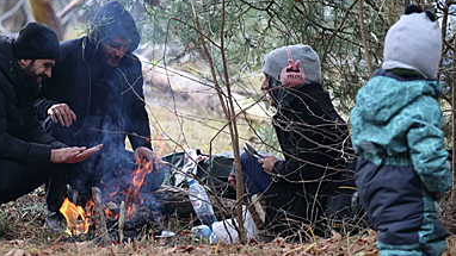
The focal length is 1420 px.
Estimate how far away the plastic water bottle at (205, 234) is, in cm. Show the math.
Edge pixels: (190, 230), (218, 241)
Actual size ≈ 22.8 cm
Size in pixels = √((218 - 190)² + (241 - 230)²) = 30 px
Distance from the camera = focal length × actual size / size in pixels = 1420 × 22.8 / 30 = 1079.2 cm
